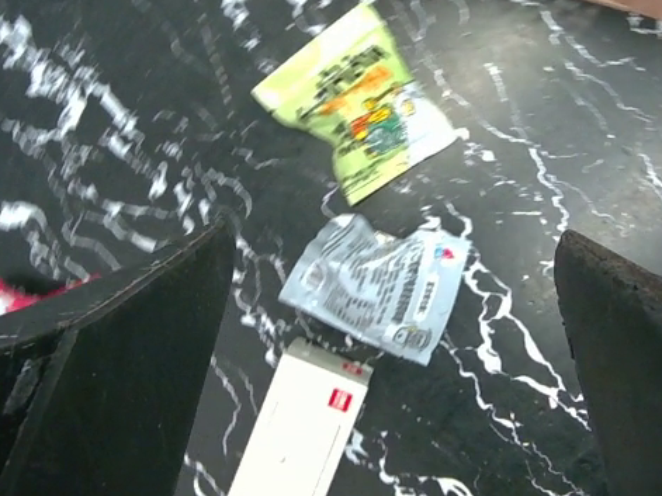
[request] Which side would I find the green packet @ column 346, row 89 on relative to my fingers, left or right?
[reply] left
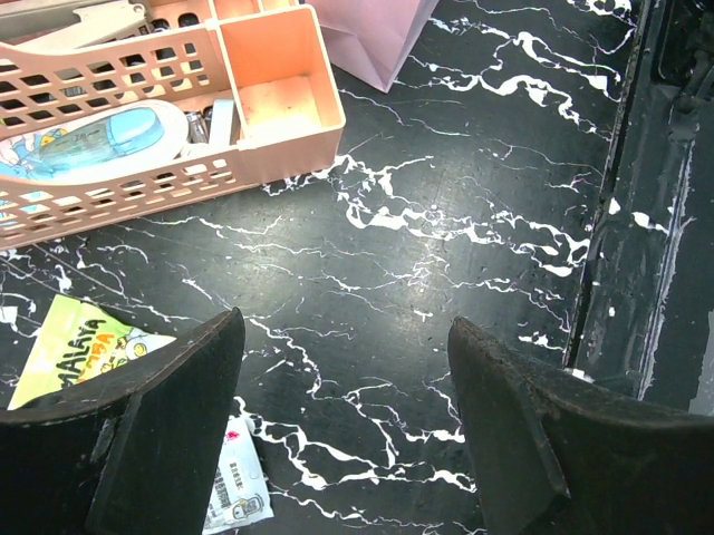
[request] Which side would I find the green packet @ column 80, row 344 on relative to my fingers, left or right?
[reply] left
